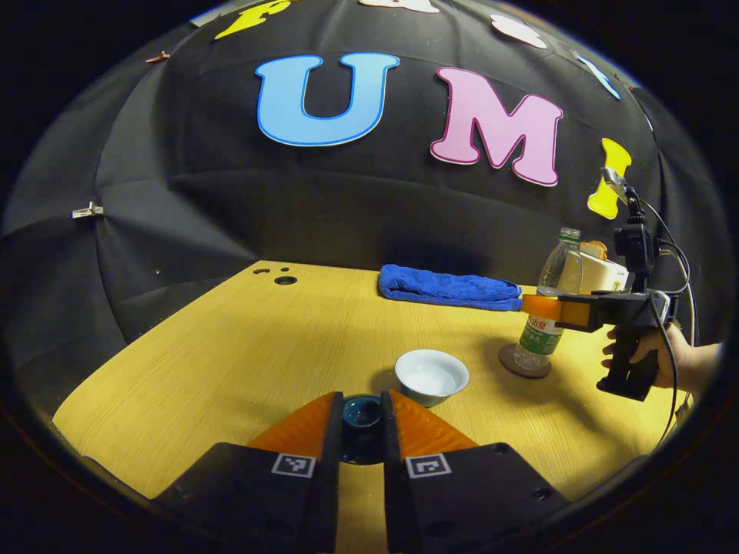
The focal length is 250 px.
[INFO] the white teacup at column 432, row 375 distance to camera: 10.3 inches.
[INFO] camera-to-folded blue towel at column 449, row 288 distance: 22.6 inches.
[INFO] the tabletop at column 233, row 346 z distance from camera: 12.3 inches.
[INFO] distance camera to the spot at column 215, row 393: 8.5 inches.
